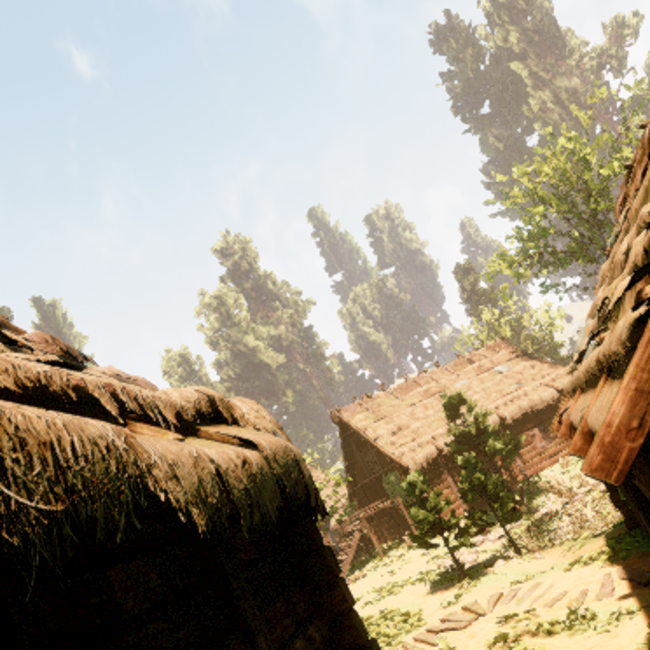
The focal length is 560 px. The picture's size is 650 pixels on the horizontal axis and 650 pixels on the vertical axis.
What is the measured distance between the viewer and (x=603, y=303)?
952 cm

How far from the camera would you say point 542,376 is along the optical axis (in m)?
31.3

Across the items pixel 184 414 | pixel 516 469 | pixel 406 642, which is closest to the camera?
pixel 184 414

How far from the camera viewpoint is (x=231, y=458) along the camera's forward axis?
352 cm

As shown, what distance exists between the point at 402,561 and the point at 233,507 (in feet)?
66.8

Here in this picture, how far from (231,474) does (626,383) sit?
2864 mm

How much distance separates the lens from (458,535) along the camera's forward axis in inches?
623

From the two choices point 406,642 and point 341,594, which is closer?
point 341,594

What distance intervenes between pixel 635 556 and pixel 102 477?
13303 millimetres

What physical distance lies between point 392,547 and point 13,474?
89.6 feet

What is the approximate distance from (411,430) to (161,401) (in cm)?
2522

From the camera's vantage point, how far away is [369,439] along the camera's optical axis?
28051 millimetres

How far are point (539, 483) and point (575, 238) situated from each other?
1608cm

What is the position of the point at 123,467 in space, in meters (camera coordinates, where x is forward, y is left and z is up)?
(2.26, 0.84, -0.61)

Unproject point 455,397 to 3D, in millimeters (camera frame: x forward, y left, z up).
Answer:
(26161, -6192, -3604)

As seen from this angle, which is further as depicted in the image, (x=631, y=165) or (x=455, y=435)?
(x=455, y=435)

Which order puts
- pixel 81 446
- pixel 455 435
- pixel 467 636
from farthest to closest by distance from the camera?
pixel 455 435 → pixel 467 636 → pixel 81 446

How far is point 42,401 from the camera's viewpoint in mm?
3023

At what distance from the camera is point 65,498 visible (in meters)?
1.87

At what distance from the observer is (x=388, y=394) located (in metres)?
31.6

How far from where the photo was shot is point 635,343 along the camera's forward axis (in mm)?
4740

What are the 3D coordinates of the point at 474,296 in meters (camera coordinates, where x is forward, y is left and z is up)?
(69.01, -18.17, 2.86)

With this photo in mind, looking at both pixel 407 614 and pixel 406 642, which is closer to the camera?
pixel 406 642
